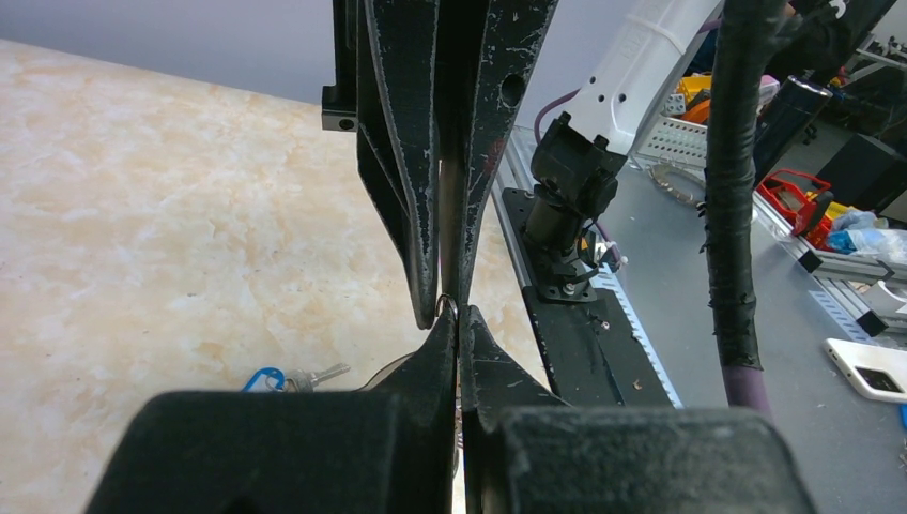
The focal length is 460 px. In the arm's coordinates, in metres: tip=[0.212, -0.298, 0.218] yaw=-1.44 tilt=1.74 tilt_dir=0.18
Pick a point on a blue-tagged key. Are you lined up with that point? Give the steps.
Blue-tagged key: pixel (268, 374)
Going straight down, the gripper lands: below the picture
Offset right in the picture ≈ -0.095 m
Offset up in the picture ≈ 0.101 m
Picture right, in the arm's axes = (cos(yaw), sin(yaw)) = (cos(-1.44), sin(-1.44)) = (0.130, -0.991)
Picture up, in the arm's axes = (-sin(yaw), cos(yaw)) = (0.991, 0.130)
Move = offset right × picture right + offset up × picture up = -0.095 × (0.130, -0.991) + 0.101 × (0.991, 0.130) = (0.088, 0.107) m
New position = tip + move = (0.212, -0.298) + (0.088, 0.107) = (0.300, -0.191) m
Distance to move = √(0.088² + 0.107²) = 0.139 m
Lined up (within 0.02 m)? 0.139 ≥ 0.02, so no
